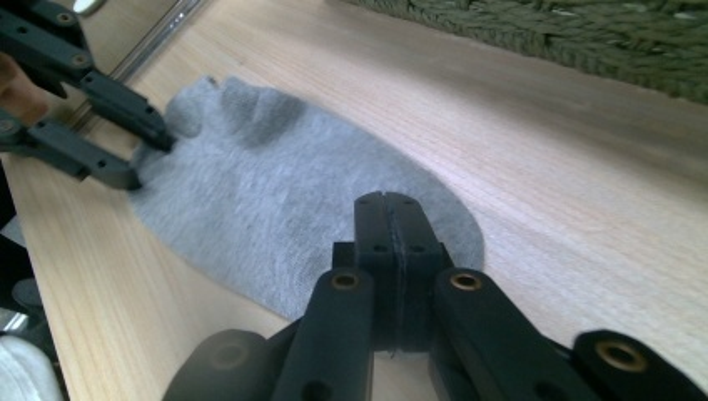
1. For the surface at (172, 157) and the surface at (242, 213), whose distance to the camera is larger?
the surface at (172, 157)
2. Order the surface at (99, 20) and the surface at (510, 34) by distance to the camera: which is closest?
the surface at (510, 34)
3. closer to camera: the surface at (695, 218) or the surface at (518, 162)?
the surface at (695, 218)
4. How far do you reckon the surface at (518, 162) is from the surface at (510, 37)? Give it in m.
around 0.044 meters
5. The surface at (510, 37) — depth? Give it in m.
around 0.120 meters
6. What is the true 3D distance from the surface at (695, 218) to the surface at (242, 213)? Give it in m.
around 0.127 meters
